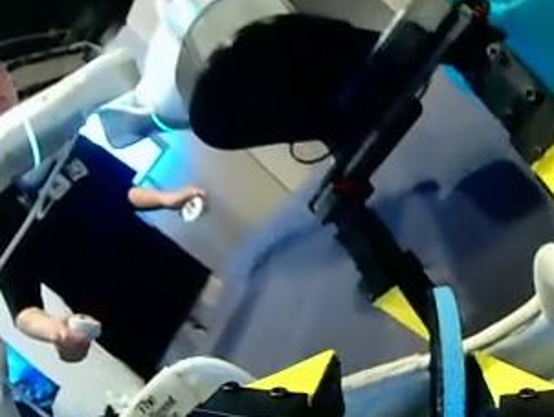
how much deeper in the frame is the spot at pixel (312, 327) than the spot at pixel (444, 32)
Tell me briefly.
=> 30.0 cm behind.
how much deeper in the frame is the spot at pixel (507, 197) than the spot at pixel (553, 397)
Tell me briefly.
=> 22.6 cm behind.
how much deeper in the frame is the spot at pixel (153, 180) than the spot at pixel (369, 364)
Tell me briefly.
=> 174.5 cm behind.
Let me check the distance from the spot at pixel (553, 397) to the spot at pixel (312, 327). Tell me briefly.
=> That's roughly 36.5 cm.
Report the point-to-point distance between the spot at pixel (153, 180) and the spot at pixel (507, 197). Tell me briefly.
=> The distance is about 196.7 cm.
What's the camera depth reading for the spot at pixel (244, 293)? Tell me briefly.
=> Looks like 72.7 cm.
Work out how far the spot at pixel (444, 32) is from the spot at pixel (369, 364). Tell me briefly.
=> The distance is about 26.5 cm.
